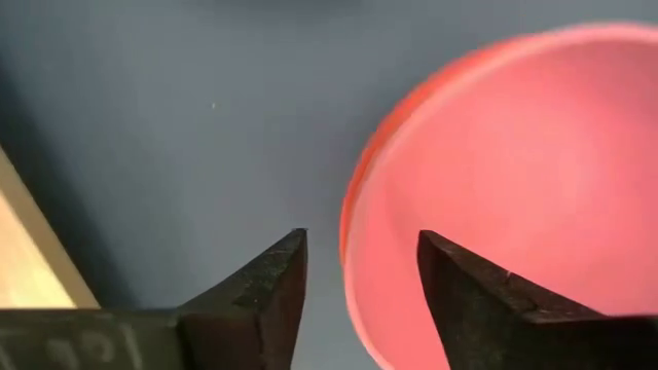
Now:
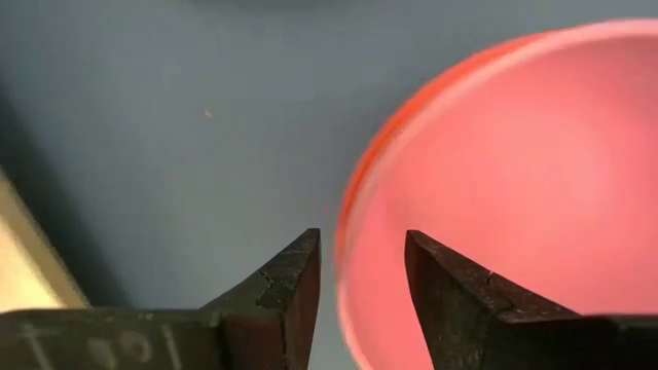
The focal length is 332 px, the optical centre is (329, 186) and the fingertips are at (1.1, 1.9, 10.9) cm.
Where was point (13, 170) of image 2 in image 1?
[23, 164]
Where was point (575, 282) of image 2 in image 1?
[566, 275]
